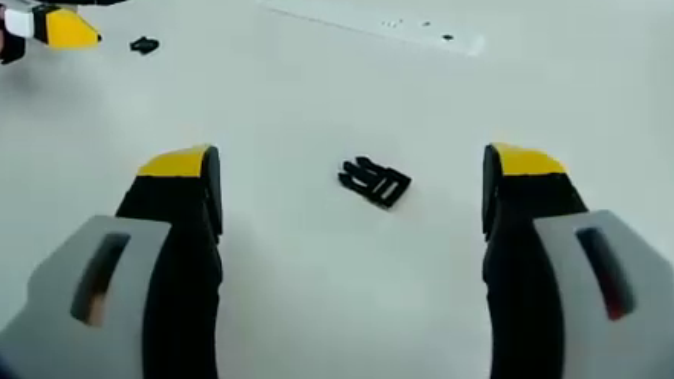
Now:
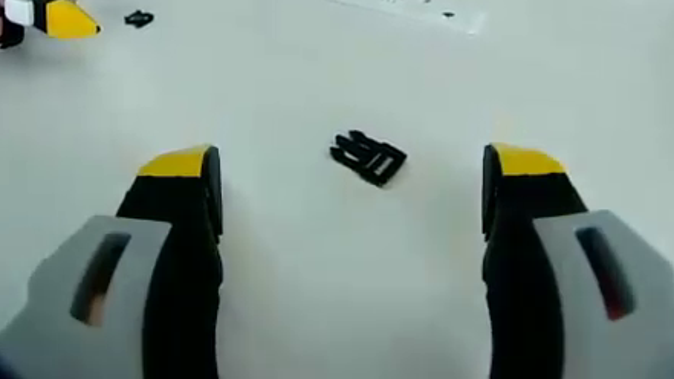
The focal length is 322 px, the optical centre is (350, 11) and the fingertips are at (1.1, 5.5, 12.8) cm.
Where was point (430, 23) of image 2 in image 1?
[429, 46]
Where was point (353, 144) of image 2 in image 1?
[361, 170]
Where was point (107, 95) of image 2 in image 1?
[114, 119]
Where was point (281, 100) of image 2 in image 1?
[287, 126]
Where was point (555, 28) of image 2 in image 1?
[553, 46]
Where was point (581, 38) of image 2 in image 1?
[579, 56]
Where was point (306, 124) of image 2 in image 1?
[312, 150]
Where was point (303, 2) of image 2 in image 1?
[304, 27]
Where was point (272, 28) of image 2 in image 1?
[275, 54]
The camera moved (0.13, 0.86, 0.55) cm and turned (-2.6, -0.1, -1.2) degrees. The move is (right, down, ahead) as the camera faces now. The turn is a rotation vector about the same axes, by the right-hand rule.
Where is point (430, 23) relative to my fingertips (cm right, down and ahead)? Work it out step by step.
Same point in image 1: (429, 46)
Lens distortion: small
Without the rotation = (429, 46) rotated by (2.6, 0.1, 1.2) degrees = (429, 33)
Shift in y = 33 - 23 = 10 px
Pixels from centre = 33 - 11 = 22 px
Depth = (focal length * move down - pixels from centre * move ahead) / shift = (322 * 0.86 - 22 * 0.55) / 10 = (276.92 - 12.1) / 10 = 264.82 / 10 = 26.5 cm
Right of the camera = (x - centre x) * depth / focal length = (430 - 350) * 26.5 / 322 = 6.6 cm
Down from the camera = (y - centre y) * depth / focal length = (23 - 11) * 26.5 / 322 = 1.0 cm
From the fingertips = (right, down, depth) - fingertips = (6.6, 1.0, 26.5) - (1.1, 5.5, 12.8) = (5.5, -4.5, 13.7) cm
Between the fingers? no
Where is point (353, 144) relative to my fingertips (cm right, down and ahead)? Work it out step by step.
Same point in image 1: (361, 170)
Lens distortion: too large to triangulate
Estimated depth: about 14.0 cm
Right of the camera: about 0.1 cm
Down from the camera: about 6.1 cm
From the fingertips = (right, down, depth) - fingertips = (0.1, 6.1, 14.0) - (1.1, 5.5, 12.8) = (-1.0, 0.6, 1.2) cm
Between the fingers? maybe
